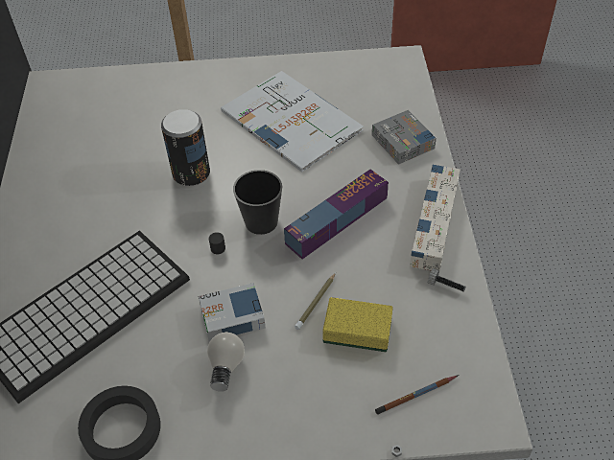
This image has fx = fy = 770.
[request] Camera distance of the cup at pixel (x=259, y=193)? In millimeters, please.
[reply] ~1258 mm
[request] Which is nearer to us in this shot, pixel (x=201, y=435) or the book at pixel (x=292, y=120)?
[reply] pixel (x=201, y=435)
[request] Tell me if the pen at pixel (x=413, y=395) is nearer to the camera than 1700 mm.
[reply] yes
